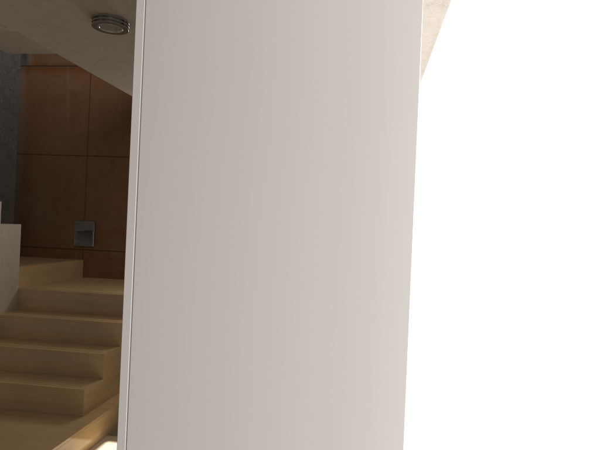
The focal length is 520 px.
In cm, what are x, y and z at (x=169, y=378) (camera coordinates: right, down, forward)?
(-27, 32, 110)

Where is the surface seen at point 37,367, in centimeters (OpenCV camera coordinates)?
(-193, 105, 382)

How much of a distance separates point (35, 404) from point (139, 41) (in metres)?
3.28

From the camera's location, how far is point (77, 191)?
5.39 meters

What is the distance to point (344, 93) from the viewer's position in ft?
3.45

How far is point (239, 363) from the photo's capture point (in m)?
1.08

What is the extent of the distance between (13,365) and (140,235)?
3.43m

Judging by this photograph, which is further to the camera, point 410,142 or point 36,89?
point 36,89

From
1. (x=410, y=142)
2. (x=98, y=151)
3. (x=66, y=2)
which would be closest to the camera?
(x=410, y=142)

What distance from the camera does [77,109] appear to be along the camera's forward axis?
17.7 ft

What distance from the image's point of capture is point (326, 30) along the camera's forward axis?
106cm

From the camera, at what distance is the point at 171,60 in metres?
1.10

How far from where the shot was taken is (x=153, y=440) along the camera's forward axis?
3.61ft

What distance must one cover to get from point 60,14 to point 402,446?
249 cm

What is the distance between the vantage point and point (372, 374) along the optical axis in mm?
1042

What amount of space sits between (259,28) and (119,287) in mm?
4037

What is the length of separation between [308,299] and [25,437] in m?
2.90

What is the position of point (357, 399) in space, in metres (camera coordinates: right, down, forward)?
(0.11, 0.35, 1.04)

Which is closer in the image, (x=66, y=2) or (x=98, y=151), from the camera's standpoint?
(x=66, y=2)

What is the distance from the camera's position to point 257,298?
3.52 ft

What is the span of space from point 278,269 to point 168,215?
0.26m

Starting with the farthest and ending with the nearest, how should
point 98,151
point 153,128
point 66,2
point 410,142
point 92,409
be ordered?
1. point 98,151
2. point 92,409
3. point 66,2
4. point 153,128
5. point 410,142

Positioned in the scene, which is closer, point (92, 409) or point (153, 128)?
point (153, 128)
